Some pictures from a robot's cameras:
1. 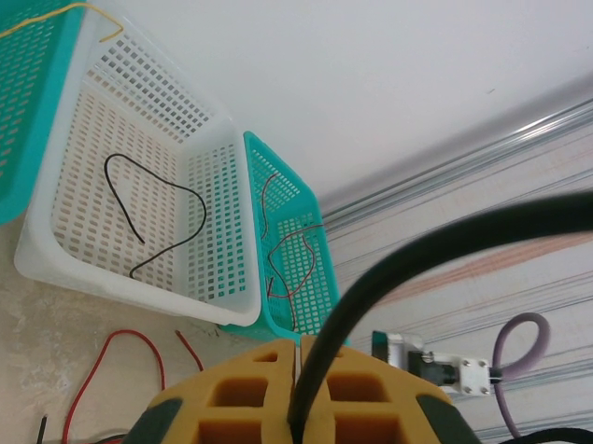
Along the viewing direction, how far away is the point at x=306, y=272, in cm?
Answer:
71.8 cm
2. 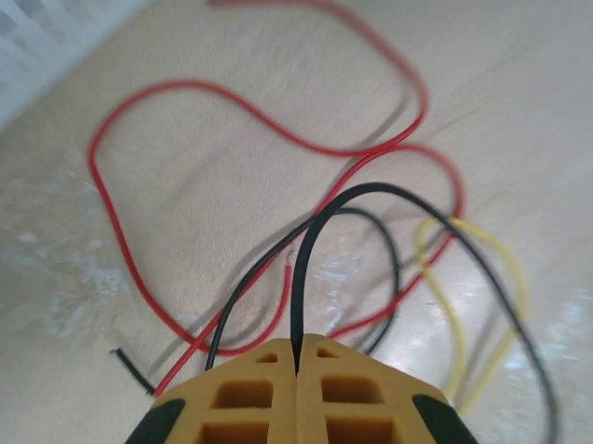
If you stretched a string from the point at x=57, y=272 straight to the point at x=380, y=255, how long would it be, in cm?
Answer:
15.5 cm
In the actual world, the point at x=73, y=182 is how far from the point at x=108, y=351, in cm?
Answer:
8.2 cm
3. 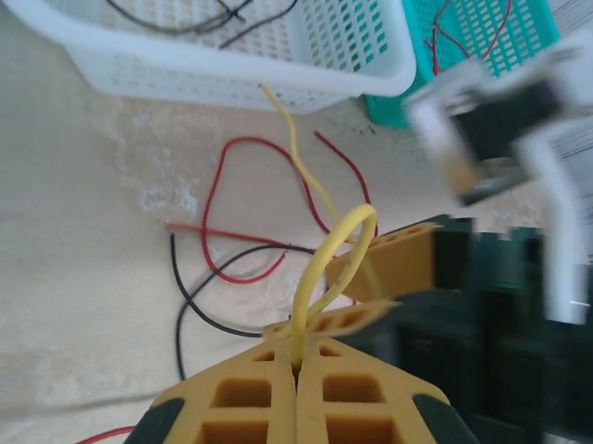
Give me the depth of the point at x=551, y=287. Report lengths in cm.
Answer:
10.1 cm
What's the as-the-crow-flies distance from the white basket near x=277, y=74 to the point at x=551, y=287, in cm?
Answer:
17.9 cm
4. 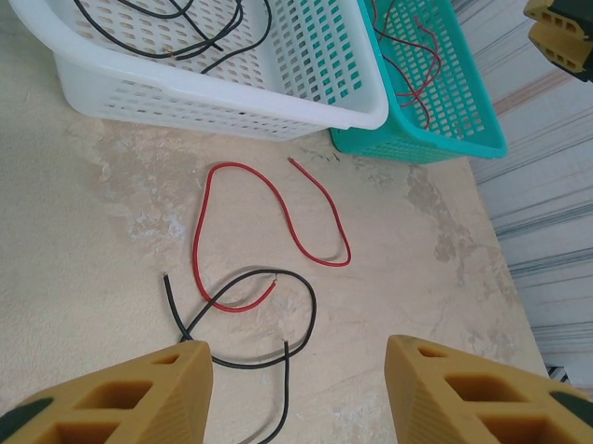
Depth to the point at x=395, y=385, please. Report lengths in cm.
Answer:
8.6 cm
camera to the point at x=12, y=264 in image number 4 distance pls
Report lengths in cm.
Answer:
20.2 cm
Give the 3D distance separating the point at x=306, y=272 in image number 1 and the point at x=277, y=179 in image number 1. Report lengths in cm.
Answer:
19.3 cm
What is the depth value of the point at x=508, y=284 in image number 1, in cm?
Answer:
74.0 cm
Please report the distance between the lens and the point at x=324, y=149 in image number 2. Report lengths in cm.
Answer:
17.9 cm
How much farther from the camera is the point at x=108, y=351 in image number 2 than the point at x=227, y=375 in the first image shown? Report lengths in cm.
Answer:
9.7 cm
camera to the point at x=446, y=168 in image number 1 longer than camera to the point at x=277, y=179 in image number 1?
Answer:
yep
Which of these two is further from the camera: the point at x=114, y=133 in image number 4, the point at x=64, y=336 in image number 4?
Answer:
the point at x=114, y=133 in image number 4
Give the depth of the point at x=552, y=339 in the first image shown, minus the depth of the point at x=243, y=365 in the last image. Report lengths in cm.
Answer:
40.8 cm
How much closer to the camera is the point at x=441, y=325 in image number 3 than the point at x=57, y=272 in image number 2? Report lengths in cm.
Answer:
7.3 cm
